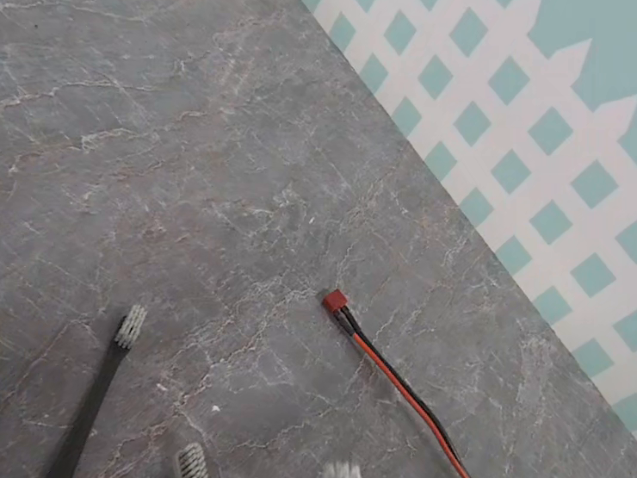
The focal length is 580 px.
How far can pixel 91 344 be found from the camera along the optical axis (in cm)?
27.6

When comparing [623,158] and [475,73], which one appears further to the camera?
[475,73]

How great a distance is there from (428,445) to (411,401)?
30 mm

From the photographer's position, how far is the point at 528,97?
0.570 meters

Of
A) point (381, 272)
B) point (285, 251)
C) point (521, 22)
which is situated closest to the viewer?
point (285, 251)

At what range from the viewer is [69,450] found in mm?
237

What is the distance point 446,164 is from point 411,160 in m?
0.069

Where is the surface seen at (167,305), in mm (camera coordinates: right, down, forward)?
(-84, 36, 316)

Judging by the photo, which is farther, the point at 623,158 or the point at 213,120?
the point at 623,158

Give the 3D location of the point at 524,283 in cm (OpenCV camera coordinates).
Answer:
(20.9, 4.6, 59.1)

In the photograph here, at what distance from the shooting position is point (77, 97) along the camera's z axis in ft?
1.239

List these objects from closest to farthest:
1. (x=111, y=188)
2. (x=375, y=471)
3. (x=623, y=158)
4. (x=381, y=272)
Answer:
(x=375, y=471) → (x=111, y=188) → (x=381, y=272) → (x=623, y=158)

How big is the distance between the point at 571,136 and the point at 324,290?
0.297 meters

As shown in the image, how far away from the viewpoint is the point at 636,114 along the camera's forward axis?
513 millimetres

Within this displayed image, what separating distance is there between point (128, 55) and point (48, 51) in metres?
0.060

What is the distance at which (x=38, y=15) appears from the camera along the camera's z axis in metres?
0.407

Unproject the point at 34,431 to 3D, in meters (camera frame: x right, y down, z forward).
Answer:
(-0.123, 0.078, 0.237)

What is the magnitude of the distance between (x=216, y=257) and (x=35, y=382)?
5.31 inches

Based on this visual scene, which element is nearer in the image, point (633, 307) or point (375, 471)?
point (375, 471)

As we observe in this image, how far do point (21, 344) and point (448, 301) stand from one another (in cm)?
32.0

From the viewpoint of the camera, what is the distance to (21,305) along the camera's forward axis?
27.0 cm

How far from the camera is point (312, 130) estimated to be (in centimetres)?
51.3

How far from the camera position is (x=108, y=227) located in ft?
1.073
